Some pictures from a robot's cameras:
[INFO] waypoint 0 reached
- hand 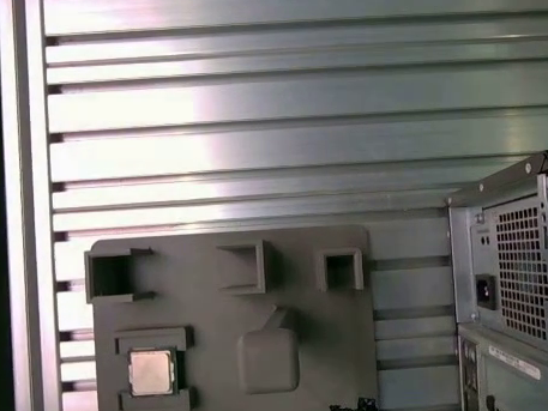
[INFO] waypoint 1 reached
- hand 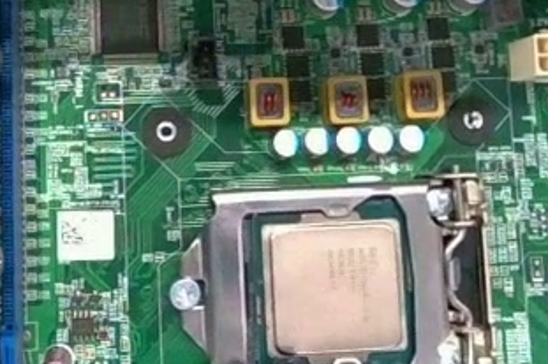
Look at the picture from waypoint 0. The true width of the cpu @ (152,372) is 35 mm.
